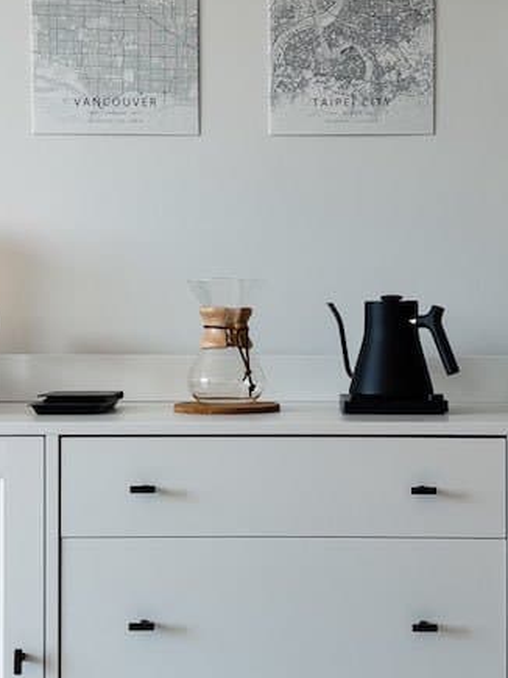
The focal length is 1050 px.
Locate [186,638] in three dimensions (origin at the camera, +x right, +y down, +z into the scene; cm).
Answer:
(-12, 52, 181)

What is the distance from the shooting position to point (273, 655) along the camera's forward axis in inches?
70.7

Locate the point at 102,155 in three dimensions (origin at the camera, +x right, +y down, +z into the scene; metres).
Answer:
(-0.33, -0.40, 2.32)

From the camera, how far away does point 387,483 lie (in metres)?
1.80

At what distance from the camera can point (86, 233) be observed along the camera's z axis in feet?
7.63

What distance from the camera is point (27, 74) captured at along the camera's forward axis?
2326mm

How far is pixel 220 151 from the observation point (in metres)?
2.31

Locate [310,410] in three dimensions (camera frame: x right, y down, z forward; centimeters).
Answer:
(11, 14, 205)

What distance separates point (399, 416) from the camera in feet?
6.35

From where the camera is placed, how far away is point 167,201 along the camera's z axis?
2.32 meters

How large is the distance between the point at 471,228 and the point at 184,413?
79 centimetres

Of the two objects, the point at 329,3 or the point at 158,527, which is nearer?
the point at 158,527

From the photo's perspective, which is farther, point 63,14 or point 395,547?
point 63,14

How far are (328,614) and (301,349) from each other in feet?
2.23

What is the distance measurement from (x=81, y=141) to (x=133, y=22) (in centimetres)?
28

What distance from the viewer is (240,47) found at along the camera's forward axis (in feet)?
7.57

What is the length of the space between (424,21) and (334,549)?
1.19m

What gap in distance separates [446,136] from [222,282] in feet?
2.02

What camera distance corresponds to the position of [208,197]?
7.58 feet

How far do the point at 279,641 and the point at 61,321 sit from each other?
91cm

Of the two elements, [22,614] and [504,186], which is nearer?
[22,614]
